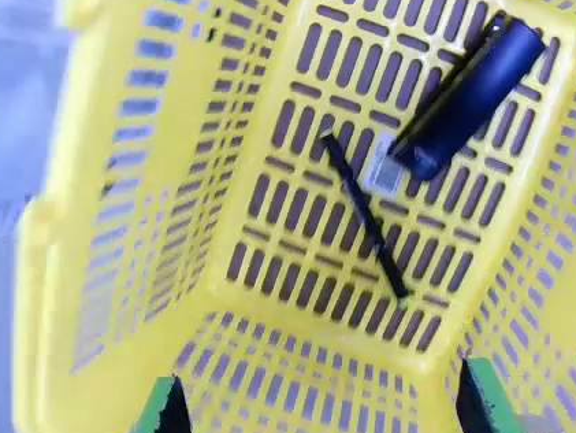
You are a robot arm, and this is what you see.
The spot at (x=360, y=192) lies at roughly 32.2 cm from the camera.
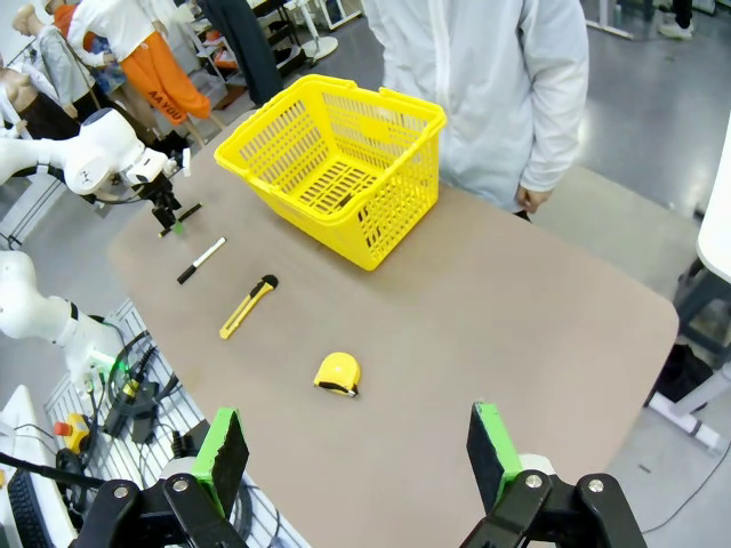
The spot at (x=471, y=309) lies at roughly 60.4 cm from the camera.
